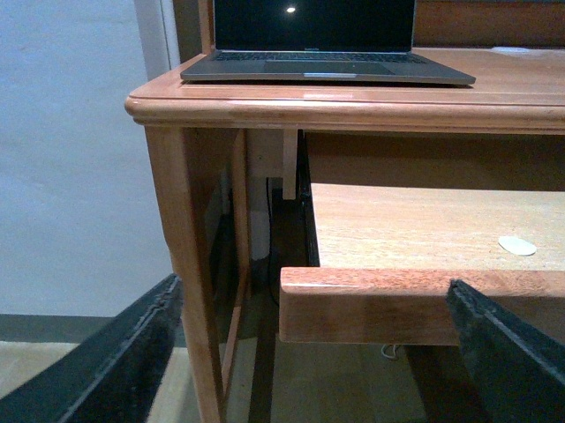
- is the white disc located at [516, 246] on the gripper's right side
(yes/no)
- Yes.
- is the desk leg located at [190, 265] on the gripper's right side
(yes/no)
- No.
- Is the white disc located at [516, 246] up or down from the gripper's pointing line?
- Shift down.
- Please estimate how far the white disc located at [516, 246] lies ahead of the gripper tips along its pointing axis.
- Roughly 13.4 centimeters.
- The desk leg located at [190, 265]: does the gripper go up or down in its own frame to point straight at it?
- Move the gripper down.
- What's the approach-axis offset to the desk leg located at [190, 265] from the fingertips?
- 25.2 centimeters along the approach axis.
